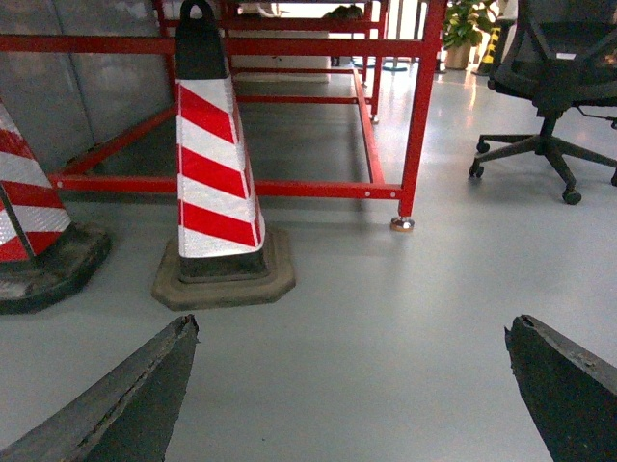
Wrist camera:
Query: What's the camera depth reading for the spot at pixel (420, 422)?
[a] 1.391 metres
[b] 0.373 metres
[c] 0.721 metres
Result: [c]
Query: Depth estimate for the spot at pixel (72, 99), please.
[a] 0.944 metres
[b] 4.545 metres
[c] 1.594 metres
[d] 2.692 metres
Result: [c]
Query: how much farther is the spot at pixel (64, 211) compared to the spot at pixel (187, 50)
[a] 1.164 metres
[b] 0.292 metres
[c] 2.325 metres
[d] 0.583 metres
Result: [b]
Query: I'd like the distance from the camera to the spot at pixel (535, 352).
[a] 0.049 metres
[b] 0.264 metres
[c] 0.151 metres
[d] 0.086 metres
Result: [d]
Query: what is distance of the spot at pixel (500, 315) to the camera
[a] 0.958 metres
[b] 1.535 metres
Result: [a]
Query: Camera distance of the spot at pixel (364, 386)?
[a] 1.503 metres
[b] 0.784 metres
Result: [b]
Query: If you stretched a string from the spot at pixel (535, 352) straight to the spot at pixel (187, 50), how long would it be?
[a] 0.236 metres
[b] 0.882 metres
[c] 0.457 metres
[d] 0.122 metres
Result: [b]
